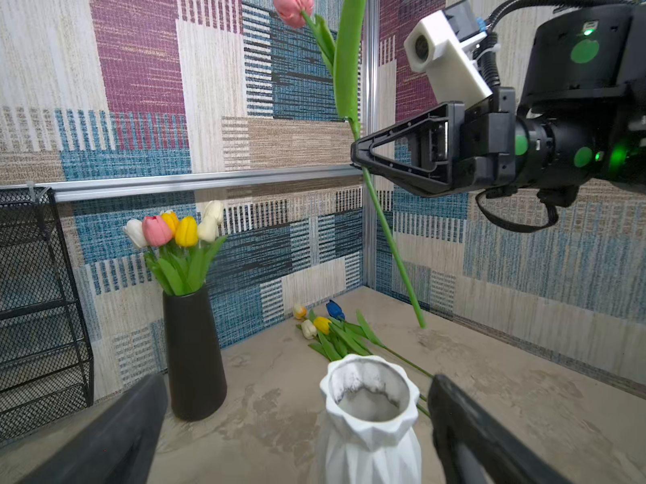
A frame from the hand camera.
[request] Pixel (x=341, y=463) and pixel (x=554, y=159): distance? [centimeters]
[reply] 27 cm
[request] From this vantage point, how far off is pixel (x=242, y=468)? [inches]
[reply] 15 in
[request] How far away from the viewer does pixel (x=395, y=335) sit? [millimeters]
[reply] 697 mm
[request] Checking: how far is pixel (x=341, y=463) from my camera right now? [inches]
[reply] 7 in
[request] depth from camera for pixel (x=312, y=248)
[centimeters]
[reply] 83 cm
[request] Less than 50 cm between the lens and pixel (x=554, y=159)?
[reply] Yes
